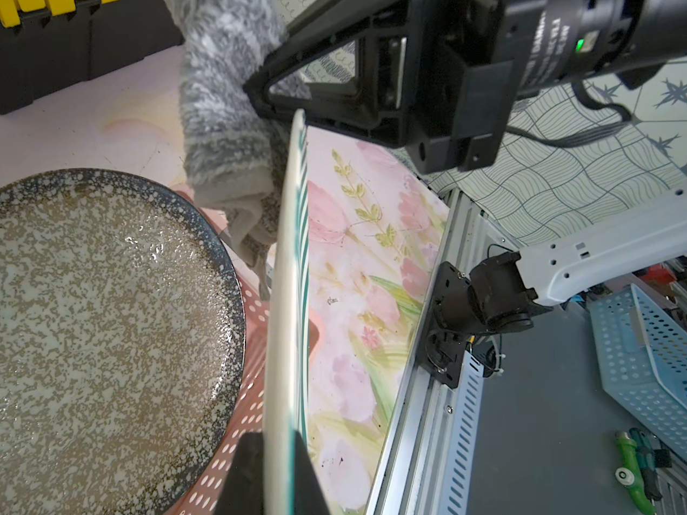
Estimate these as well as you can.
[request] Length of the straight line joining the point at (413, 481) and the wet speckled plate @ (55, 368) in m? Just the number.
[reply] 0.399
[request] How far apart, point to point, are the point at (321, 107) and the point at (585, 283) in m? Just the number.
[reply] 0.418
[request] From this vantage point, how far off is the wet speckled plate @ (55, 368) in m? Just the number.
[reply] 0.233
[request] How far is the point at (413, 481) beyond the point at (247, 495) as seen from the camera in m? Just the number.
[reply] 0.386
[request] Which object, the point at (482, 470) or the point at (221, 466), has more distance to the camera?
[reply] point at (482, 470)
